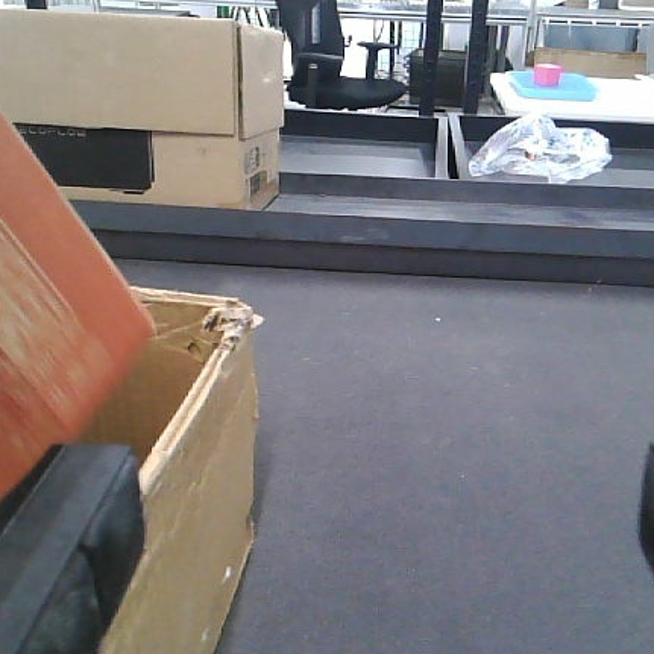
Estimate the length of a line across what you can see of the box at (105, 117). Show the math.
Physical span ≈ 21.9 cm
Opposite edges: (102, 198), (111, 15)
Span in the image = √((111 - 102)² + (198 - 15)²) = 183 px
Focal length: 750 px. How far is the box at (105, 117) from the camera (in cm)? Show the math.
Depth = focal length × physical span / span in the image = 750 × 21.9 / 183 = 89.8 cm
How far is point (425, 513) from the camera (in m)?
0.570
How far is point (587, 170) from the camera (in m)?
1.582
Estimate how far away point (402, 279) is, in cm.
93.7
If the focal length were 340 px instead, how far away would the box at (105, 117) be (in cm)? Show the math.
Depth = focal length × physical span / span in the image = 340 × 21.9 / 183 = 40.7 cm
